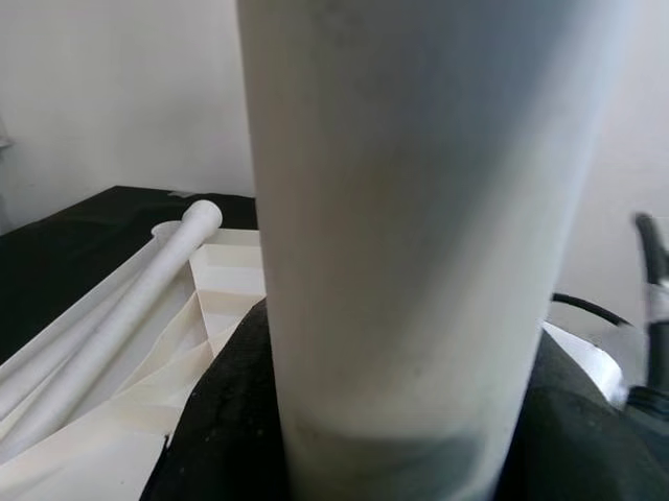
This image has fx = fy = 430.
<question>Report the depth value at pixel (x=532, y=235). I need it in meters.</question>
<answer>0.05 m</answer>
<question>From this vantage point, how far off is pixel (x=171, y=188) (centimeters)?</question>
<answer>81 cm</answer>
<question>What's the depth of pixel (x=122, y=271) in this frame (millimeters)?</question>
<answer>454 mm</answer>
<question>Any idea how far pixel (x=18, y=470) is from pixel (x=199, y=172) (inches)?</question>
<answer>23 in</answer>
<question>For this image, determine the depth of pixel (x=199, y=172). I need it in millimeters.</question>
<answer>793 mm</answer>
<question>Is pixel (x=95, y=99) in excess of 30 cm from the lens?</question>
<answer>Yes</answer>
